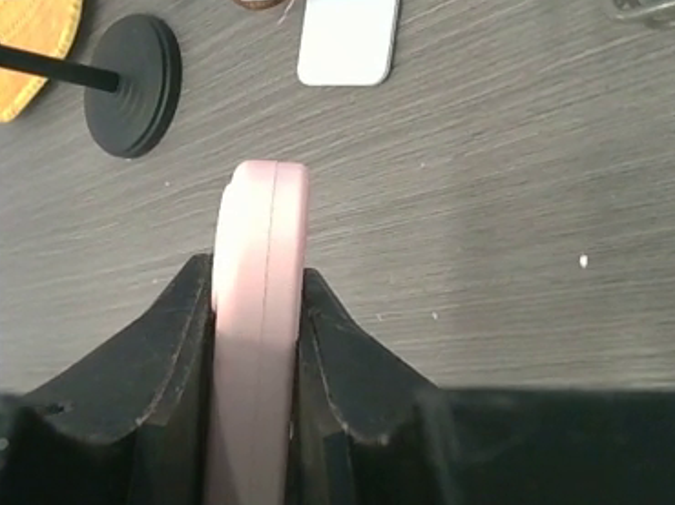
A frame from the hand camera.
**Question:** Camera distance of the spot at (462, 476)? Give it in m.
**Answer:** 0.035 metres

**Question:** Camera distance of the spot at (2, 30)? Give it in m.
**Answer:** 0.676 metres

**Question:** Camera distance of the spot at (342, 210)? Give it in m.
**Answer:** 0.409 metres

